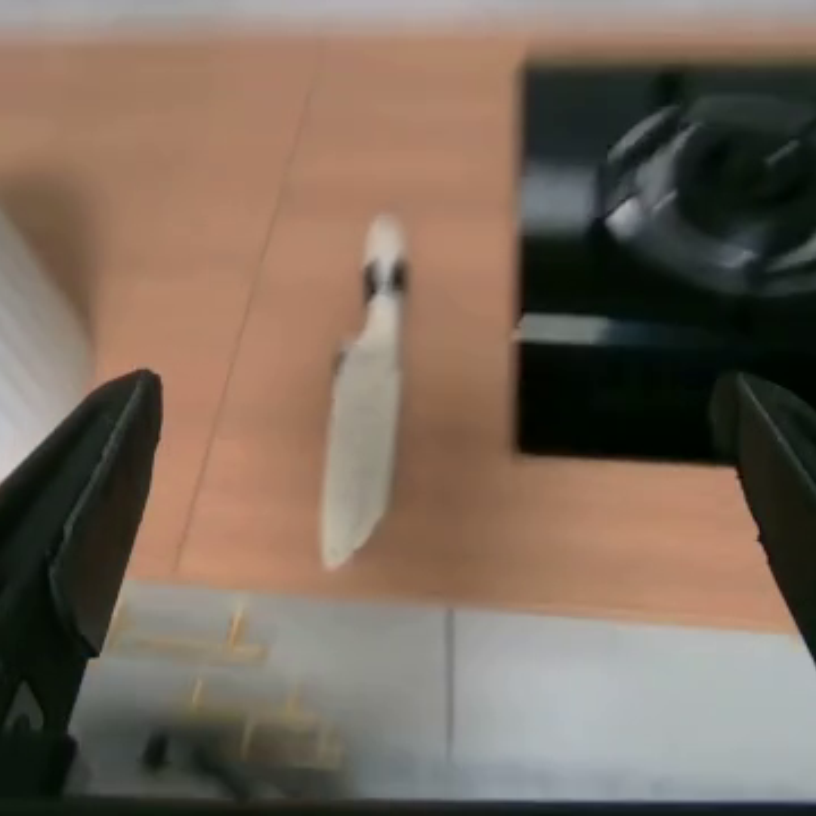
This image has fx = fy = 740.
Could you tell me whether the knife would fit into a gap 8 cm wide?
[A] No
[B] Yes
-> B
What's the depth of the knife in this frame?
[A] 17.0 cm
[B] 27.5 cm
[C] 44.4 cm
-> C
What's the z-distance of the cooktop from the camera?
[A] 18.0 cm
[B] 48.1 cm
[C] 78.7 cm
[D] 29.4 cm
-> B
